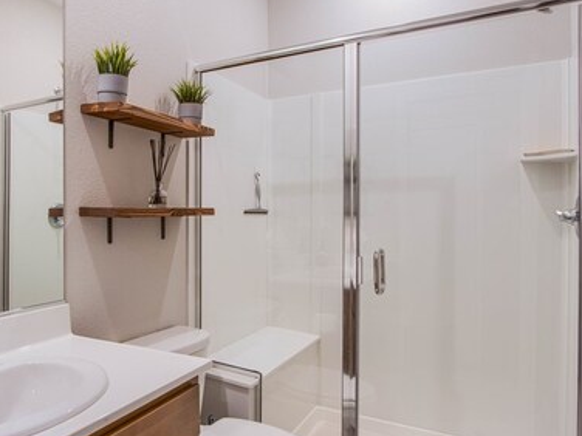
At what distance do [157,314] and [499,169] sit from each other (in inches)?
68.6

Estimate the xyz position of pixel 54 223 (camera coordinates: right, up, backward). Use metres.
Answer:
(-0.75, -0.02, -1.34)

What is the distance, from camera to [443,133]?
243cm

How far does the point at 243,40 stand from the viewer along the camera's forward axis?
2.58 m

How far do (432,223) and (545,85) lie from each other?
79 centimetres

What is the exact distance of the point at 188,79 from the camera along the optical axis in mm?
2041

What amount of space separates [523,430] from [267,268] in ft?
4.68

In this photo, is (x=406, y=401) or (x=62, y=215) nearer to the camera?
(x=62, y=215)

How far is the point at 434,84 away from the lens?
8.05ft

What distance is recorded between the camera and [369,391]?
2439 mm

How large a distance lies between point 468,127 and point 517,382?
4.05 ft

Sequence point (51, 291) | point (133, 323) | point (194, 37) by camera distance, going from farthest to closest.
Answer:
point (194, 37), point (133, 323), point (51, 291)

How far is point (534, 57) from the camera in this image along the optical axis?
230 centimetres

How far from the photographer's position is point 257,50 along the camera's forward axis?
9.11ft

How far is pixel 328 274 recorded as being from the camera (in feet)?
8.22

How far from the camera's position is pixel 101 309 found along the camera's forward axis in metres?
1.52

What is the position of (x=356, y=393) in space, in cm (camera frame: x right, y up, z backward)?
(26, -75, -203)

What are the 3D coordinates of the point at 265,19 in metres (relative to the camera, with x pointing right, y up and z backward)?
(-0.18, 1.27, -2.89)

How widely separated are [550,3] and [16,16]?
1.70 m

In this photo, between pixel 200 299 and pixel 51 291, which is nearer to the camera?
pixel 51 291

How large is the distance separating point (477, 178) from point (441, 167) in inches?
6.6

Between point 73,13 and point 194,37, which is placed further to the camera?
point 194,37

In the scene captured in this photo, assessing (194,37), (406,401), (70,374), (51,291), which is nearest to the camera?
(70,374)
